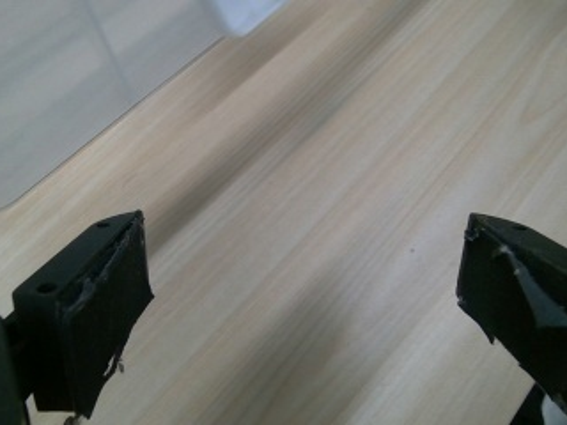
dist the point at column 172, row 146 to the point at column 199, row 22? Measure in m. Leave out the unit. 0.072
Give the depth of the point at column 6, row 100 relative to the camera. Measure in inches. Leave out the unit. 6.9
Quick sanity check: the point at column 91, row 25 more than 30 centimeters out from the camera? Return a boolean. False
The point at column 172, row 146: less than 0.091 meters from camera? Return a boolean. False
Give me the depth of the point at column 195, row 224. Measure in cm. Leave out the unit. 16.6
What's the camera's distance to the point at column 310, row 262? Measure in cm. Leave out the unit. 16.5
